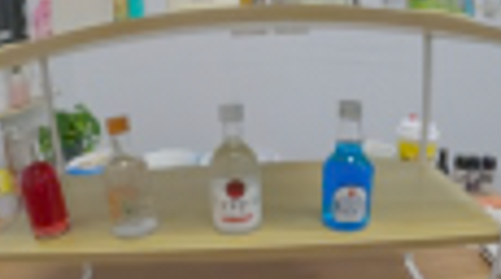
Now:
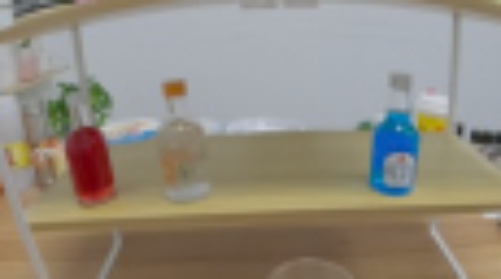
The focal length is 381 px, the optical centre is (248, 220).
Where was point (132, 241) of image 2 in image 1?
[100, 273]
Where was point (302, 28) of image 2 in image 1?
[293, 55]
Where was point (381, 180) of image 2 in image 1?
[331, 216]
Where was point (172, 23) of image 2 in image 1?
[163, 51]
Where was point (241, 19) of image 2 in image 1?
[232, 47]
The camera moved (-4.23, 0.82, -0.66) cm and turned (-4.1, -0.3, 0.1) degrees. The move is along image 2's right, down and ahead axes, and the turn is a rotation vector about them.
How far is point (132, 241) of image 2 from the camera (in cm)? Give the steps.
In image 1: (100, 273)
Lens distortion: too large to triangulate
Depth: about 55.7 cm
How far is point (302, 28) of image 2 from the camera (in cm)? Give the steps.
In image 1: (293, 55)
Lens distortion: too large to triangulate
Depth: about 182.9 cm
